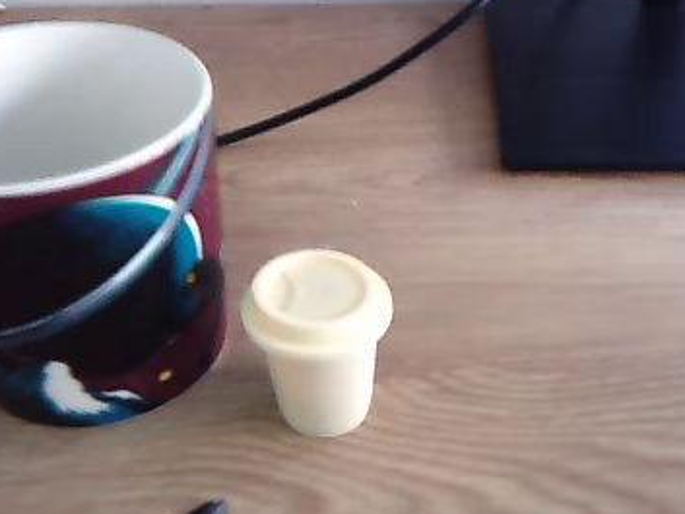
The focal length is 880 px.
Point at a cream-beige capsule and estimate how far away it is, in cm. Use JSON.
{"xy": [319, 344], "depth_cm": 20.9}
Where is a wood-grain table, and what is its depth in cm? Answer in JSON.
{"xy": [583, 419], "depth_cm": 24.5}
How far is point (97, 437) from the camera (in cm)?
23.7
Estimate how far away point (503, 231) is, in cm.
31.2
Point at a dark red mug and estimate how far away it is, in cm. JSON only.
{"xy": [37, 235], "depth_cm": 19.0}
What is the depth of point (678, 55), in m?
0.398
